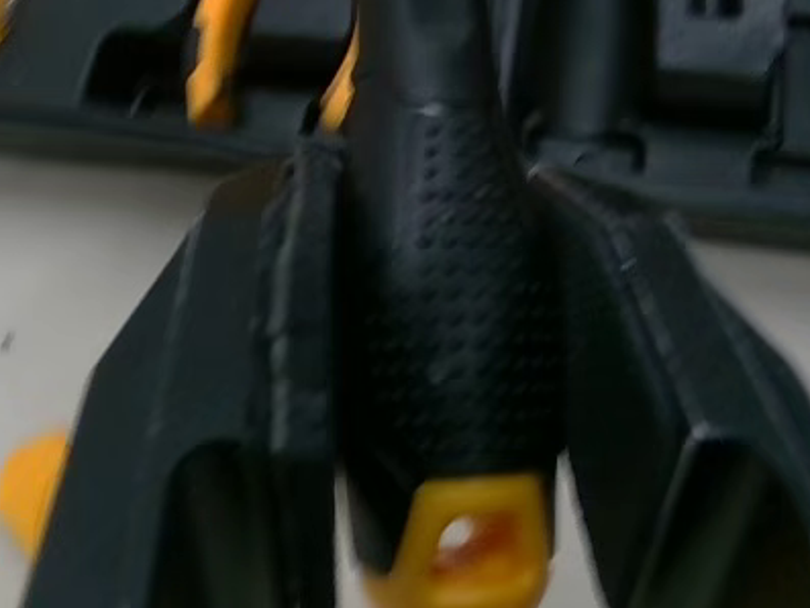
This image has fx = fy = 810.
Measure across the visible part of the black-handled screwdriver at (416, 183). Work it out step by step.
Physical size ~ 1.8 cm
Edge pixels: (344, 184), (526, 182)
Apparent size = sqrt((526 - 344)**2 + (184 - 182)**2) = 182 px
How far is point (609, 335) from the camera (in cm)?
6.6
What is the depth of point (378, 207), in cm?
8.0
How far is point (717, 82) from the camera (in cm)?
19.4
